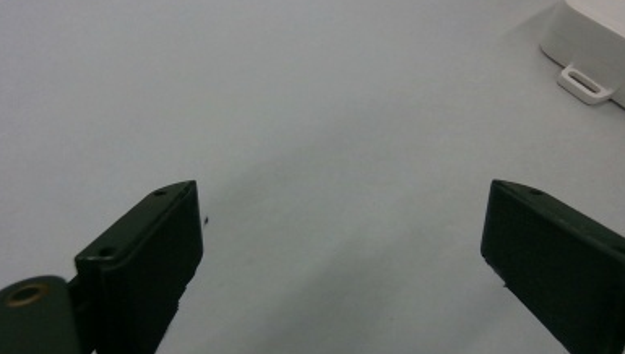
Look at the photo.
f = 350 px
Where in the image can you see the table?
x=310, y=93
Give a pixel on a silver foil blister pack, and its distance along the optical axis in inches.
I don't see any silver foil blister pack in this image.
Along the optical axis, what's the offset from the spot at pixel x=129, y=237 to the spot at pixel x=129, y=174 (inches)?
Something like 4.3 in.
